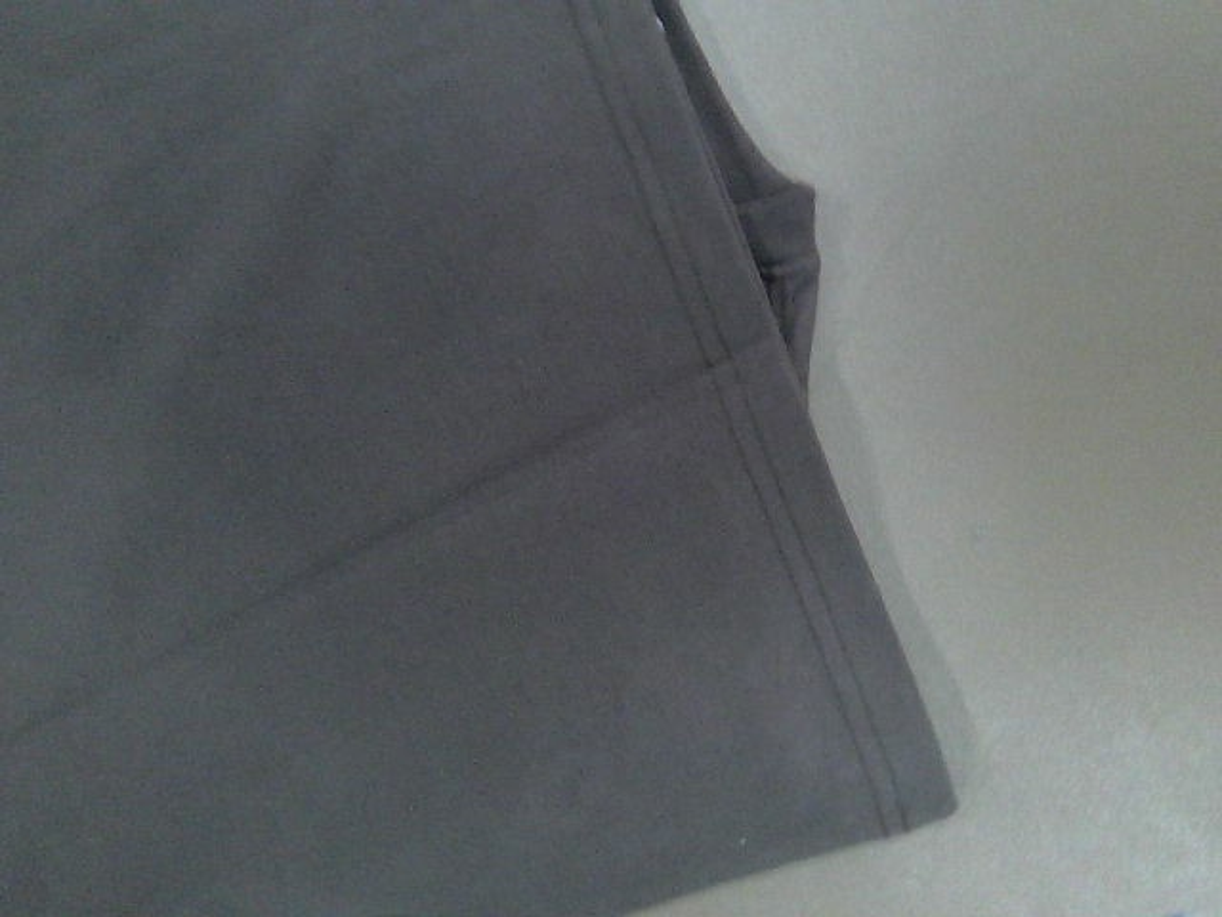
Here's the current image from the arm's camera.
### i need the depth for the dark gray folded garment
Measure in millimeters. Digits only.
255

